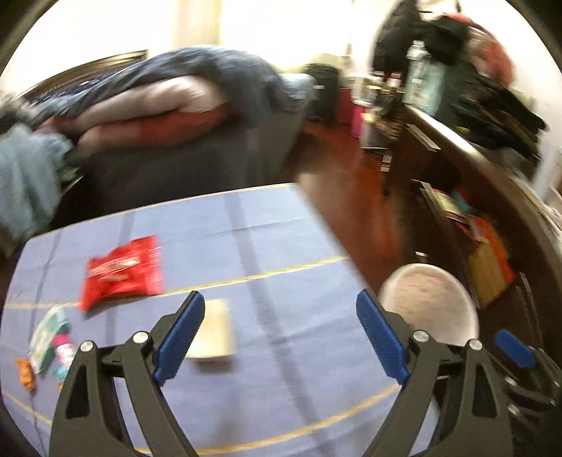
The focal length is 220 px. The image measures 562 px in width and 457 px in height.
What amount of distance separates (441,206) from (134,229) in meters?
0.88

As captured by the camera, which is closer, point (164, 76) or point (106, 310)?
point (106, 310)

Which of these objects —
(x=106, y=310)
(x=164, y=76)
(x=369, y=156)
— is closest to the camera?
(x=106, y=310)

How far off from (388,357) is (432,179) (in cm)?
92.7

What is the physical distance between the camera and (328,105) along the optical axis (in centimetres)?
218.5

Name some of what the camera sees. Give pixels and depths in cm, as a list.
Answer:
- tan box (214,330): 15.5 cm
- bench (281,227): 27.6 cm

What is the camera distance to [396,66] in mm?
936

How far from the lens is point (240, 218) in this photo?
11.07 inches

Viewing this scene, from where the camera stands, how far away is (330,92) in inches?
82.13

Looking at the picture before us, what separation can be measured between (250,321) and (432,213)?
2.542 feet

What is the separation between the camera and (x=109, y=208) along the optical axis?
0.58 metres

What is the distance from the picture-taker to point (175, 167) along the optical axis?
0.46 meters

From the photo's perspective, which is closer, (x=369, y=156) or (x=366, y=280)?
(x=366, y=280)

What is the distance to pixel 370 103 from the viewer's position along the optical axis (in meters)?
1.43

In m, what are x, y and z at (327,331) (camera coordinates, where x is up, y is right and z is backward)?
(-0.090, 0.042, -0.181)

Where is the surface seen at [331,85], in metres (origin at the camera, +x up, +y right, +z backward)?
(1.705, 0.571, -2.031)

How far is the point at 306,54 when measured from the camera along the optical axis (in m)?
2.00

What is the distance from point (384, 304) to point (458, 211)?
25.18 inches
